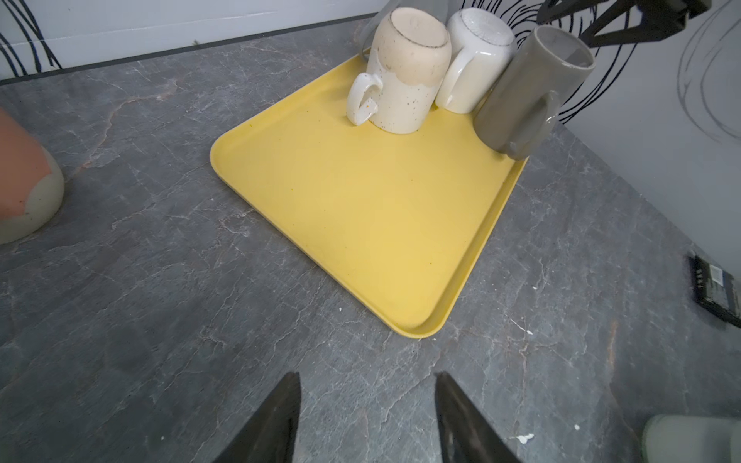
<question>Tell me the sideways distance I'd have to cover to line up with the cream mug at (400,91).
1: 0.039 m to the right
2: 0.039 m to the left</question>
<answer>1</answer>
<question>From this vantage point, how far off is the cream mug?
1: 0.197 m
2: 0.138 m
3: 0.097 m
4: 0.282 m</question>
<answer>4</answer>
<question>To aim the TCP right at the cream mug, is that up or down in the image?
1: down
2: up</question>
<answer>2</answer>
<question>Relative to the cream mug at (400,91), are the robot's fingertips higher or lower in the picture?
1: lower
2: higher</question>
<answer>1</answer>
